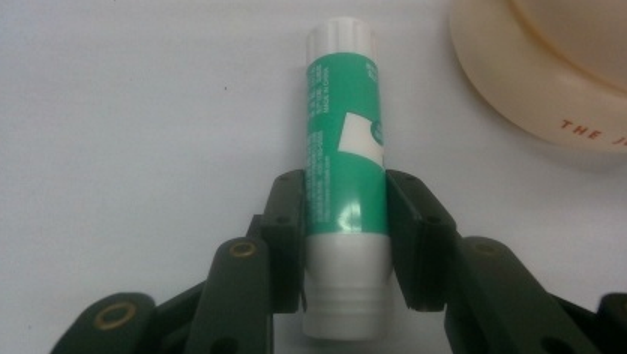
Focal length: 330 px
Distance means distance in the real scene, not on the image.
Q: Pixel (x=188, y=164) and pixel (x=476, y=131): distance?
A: 110 mm.
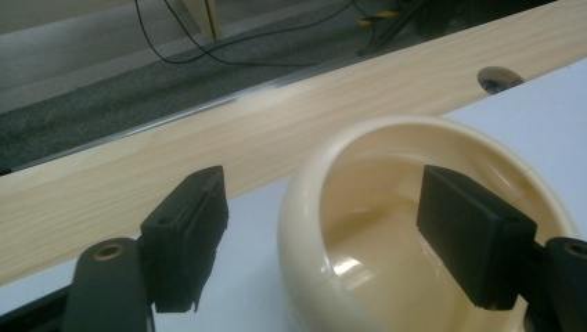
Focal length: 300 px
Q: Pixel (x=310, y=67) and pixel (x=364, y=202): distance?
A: 1191 mm.
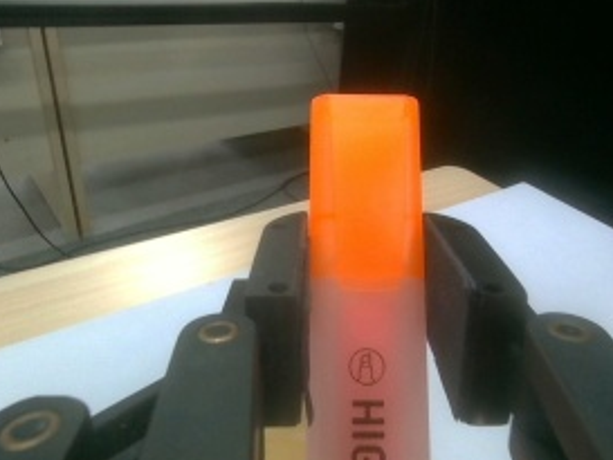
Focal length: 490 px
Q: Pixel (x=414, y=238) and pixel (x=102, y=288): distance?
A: 353 mm.
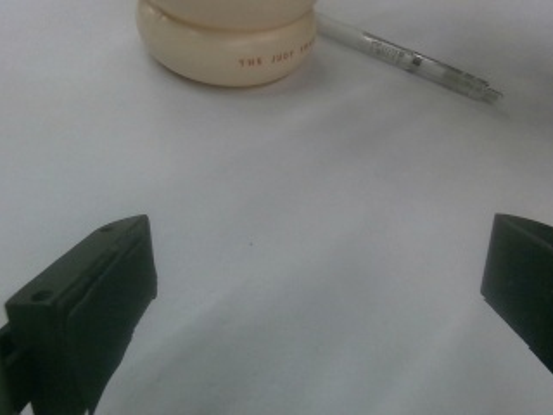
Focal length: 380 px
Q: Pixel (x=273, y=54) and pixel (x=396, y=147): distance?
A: 81 mm.
